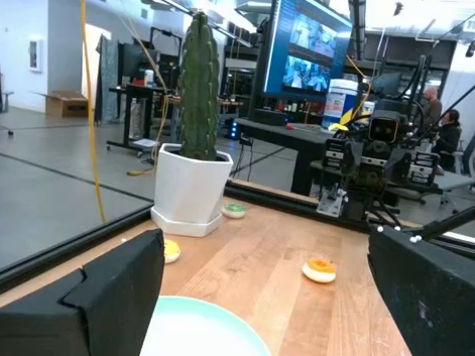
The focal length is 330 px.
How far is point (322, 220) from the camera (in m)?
0.74
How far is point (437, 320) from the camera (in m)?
0.07
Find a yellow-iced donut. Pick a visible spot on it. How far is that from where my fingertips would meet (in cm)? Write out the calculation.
Where the fingertips would meet: pixel (264, 234), depth ≈ 11.0 cm
Yellow-iced donut: pixel (319, 269), depth ≈ 49.5 cm
Forward = object depth - fingertip depth = 49.5 - 11.0 = 38.5 cm
Right of the fingertips ≈ 11.9 cm
Down from the fingertips ≈ 12.1 cm
Total distance = √(forward² + right² + down²) = √(38.5² + 11.9² + 12.1²) = 42.1 cm
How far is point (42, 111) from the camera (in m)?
5.82
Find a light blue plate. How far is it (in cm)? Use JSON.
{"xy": [196, 329], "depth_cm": 34.5}
